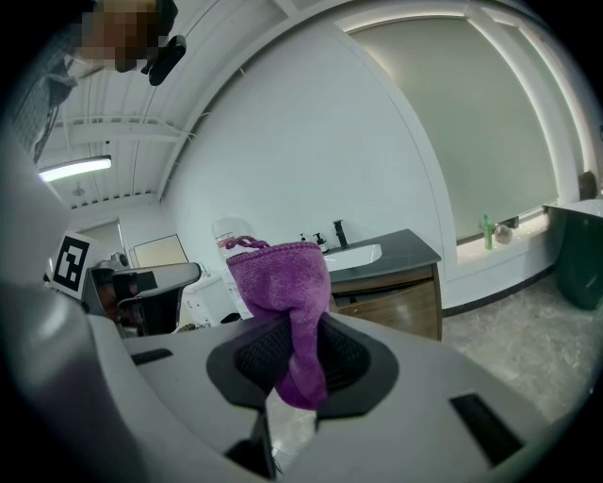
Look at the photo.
The point at (232,183) appears at a camera distance of 1275 mm.
The point at (300,299) appears at a camera distance of 91 mm.
The point at (399,179) appears at a camera distance of 711 mm.
The point at (350,358) appears at a camera distance of 64 mm.
The point at (316,208) appears at a camera distance of 981 mm.
The point at (219,210) appears at a camera distance of 1471 mm.
